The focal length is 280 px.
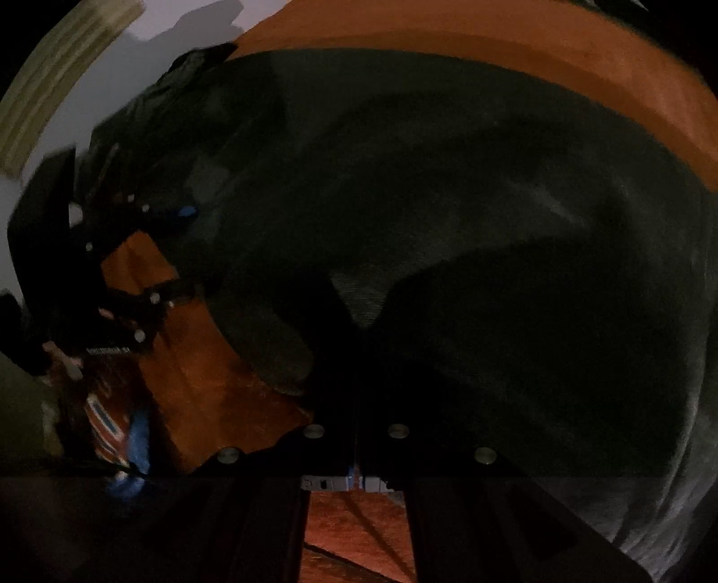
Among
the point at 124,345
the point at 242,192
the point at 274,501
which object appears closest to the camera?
the point at 274,501

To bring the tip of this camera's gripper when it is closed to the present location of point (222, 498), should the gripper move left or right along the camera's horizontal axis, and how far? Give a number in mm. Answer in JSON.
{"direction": "left", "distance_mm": 37}

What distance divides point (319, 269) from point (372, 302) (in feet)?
0.108

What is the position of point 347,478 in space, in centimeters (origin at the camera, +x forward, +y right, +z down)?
(6.8, -0.3, 5.1)

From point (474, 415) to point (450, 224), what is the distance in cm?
9.0

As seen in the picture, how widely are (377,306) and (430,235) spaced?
0.141ft

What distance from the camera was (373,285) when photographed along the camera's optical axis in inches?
5.17

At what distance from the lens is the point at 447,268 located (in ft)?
0.404

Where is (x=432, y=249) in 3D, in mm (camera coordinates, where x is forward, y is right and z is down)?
(127, 36, -25)

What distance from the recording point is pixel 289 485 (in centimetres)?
6.2

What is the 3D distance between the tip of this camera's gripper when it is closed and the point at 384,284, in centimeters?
4.6

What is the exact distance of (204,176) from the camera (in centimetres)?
18.5

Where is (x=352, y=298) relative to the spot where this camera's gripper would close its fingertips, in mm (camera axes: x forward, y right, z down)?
(3, -4, -38)

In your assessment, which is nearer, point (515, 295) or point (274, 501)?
point (274, 501)

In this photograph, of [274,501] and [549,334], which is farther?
[549,334]

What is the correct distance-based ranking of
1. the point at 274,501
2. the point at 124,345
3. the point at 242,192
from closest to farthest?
1. the point at 274,501
2. the point at 124,345
3. the point at 242,192

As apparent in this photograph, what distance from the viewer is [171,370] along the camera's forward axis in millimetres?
165

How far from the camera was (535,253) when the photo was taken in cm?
11.0

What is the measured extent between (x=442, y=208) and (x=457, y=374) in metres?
0.080

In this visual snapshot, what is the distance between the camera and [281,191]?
0.517ft

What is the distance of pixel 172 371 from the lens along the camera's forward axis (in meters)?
0.165

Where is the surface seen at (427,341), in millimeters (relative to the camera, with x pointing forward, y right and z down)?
(120, 31, 18)

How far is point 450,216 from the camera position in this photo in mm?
126

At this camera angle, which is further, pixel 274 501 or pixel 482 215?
pixel 482 215

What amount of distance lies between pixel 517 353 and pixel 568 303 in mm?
35

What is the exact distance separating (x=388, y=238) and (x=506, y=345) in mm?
76

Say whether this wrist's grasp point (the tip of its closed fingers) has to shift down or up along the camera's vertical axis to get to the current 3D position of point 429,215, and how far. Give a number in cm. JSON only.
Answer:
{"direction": "up", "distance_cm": 8.0}
